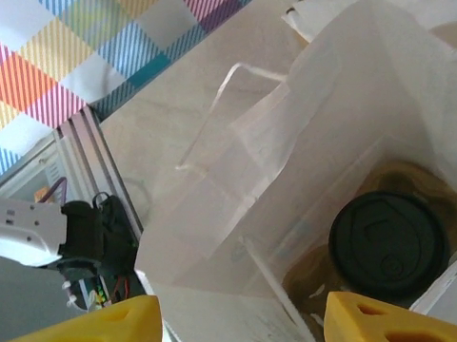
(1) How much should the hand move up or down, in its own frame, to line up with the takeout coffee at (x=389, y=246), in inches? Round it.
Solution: The gripper should go 4in down.
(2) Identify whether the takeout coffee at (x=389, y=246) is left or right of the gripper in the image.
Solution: Right.
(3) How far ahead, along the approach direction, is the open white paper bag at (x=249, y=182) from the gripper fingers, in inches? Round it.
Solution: 5in along the approach axis.
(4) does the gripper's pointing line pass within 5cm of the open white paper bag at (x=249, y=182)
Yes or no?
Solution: yes
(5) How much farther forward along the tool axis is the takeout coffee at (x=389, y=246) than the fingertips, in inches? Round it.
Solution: 6in from the fingertips.
